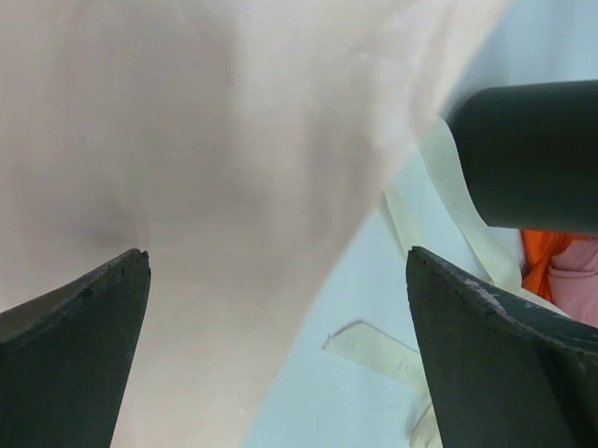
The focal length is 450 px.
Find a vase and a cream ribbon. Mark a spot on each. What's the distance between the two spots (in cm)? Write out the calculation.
Vase: pixel (578, 155), depth: about 24.1 cm
Cream ribbon: pixel (387, 349), depth: about 28.9 cm
Difference in the image plane: about 15.3 cm
Depth difference = 28.9 - 24.1 = 4.8 cm
Total distance = sqrt(difference in the image plane^2 + depth difference^2) = sqrt(15.3^2 + 4.8^2) = 16.0 cm
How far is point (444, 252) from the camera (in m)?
0.314
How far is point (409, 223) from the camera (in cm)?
29.0
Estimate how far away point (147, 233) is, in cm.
19.3
